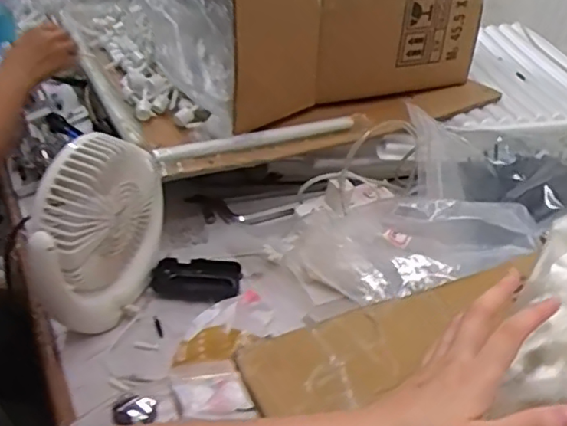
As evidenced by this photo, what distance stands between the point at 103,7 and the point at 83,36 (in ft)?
0.520

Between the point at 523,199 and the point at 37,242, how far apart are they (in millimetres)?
626

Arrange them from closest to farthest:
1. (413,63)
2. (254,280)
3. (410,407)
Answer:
(410,407), (254,280), (413,63)

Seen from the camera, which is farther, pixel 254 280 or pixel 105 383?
pixel 254 280

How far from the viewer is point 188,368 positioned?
59.8cm

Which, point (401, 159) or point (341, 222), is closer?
point (341, 222)

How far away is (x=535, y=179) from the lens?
2.723 ft

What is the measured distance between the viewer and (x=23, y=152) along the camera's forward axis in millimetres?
868

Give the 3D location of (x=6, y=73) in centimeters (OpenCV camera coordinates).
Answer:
(-37.3, -18.7, 77.9)

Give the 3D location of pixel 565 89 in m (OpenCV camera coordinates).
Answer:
(0.496, -0.217, 1.016)

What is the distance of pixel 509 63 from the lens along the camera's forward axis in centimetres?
110.9

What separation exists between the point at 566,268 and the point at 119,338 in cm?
47.8

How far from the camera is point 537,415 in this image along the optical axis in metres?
0.322

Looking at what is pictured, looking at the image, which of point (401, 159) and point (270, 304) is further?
point (401, 159)

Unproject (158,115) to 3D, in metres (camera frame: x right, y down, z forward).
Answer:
(-0.184, -0.143, 0.849)

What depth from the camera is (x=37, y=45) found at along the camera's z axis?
0.793 m

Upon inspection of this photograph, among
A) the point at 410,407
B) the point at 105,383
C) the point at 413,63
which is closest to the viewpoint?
the point at 410,407

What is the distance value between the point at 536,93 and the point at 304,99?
1.437 feet

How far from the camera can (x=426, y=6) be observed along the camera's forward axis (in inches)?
34.99

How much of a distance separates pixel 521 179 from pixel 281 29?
40.6cm

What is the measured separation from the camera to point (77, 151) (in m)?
0.582

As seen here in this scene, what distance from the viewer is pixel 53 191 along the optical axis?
56.0 centimetres

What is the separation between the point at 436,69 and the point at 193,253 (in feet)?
1.664
